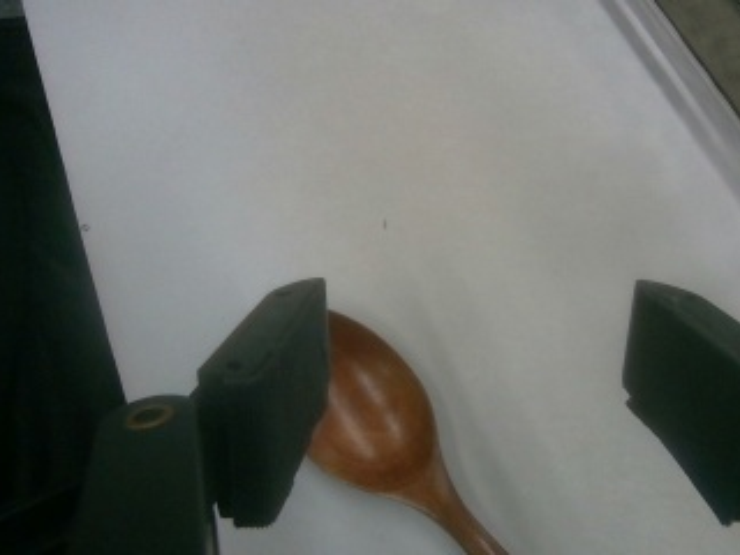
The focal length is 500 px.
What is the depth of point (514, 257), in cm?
19.0
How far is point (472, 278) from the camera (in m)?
0.186
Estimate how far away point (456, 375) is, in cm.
17.4
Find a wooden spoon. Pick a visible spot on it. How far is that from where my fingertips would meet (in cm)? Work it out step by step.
Where the fingertips would meet: pixel (471, 307), depth ≈ 11.2 cm
Wooden spoon: pixel (375, 442), depth ≈ 14.9 cm
Ahead = object depth - fingertip depth = 14.9 - 11.2 = 3.7 cm
Right of the fingertips ≈ -2.5 cm
Down from the fingertips ≈ 4.3 cm
Distance = √(ahead² + right² + down²) = √(3.7² + (-2.5)² + 4.3²) = 6.2 cm
